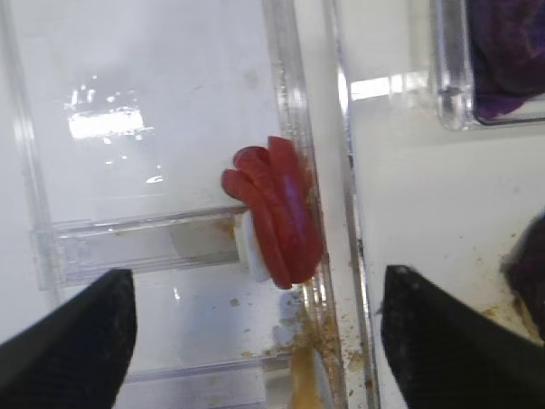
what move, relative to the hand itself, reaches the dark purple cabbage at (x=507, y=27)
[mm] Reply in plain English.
The move is 137 millimeters right, 67 millimeters up and 155 millimeters forward.
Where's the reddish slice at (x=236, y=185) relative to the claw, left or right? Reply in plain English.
Hmm, left.
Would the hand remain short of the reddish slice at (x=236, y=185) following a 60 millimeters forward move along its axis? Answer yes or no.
Yes
